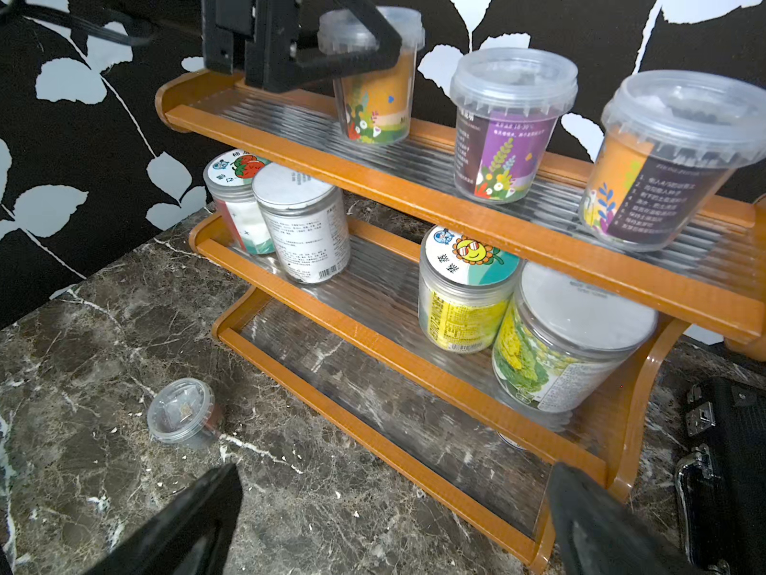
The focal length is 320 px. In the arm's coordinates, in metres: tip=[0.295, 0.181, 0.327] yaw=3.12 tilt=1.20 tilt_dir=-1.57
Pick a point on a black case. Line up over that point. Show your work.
Black case: pixel (765, 474)
Where the gripper would land: (402, 571)
Error right in the picture ≈ 0.360 m
Error up in the picture ≈ 0.070 m
Picture right, in the arm's axes = (cos(yaw), sin(yaw)) = (cos(3.12), sin(3.12)) = (-1.000, 0.022)
Picture up, in the arm's axes = (-sin(yaw), cos(yaw)) = (-0.022, -1.000)
Move = error right × picture right + error up × picture up = 0.360 × (-1.000, 0.022) + 0.070 × (-0.022, -1.000) = (-0.362, -0.062) m
Target = tip + move = (0.295, 0.181) + (-0.362, -0.062) = (-0.067, 0.119) m
Distance to move = √((-0.362)² + (-0.062)²) = 0.367 m
Lined up before moving (within 0.02 m)? 0.367 ≥ 0.02, so no
